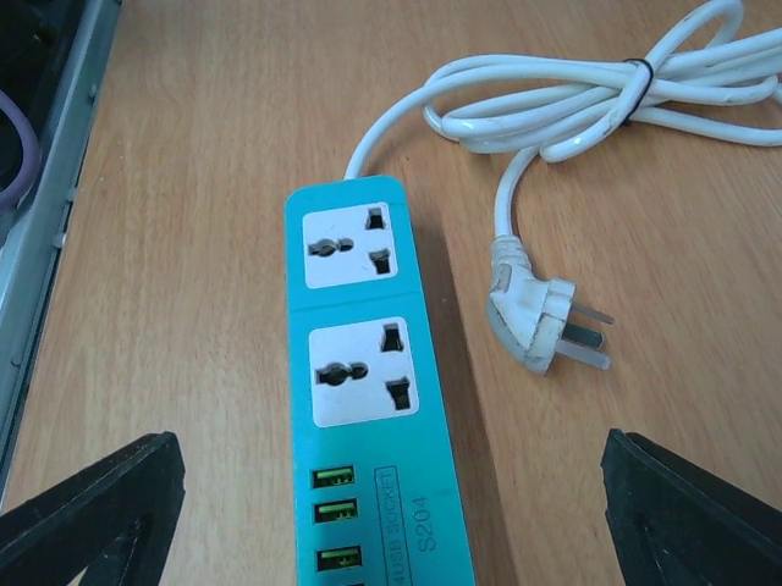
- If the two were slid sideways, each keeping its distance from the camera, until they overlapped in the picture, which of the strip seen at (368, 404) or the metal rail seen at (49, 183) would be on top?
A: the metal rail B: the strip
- B
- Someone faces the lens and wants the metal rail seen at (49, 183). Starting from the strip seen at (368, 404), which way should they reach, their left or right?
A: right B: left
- A
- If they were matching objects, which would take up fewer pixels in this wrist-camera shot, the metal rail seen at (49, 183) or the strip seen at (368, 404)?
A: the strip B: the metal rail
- B
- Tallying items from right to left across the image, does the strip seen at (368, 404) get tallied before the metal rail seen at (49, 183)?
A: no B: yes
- B
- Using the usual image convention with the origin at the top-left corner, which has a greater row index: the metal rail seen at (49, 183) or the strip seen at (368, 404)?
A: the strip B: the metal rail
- A
